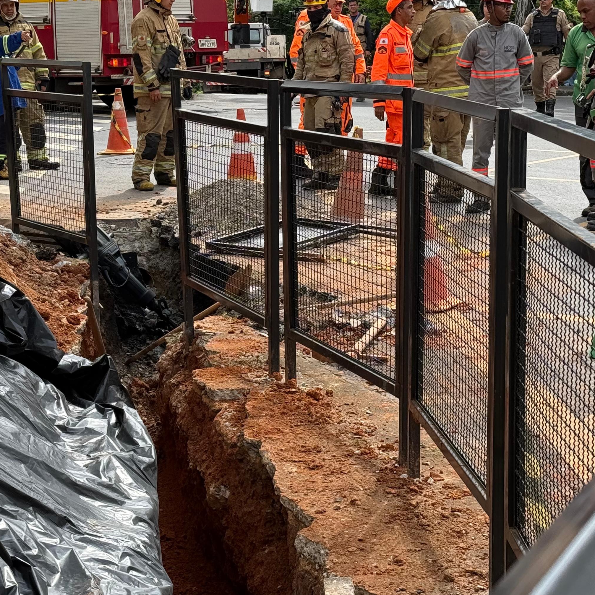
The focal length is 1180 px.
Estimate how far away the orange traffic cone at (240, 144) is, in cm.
602.7
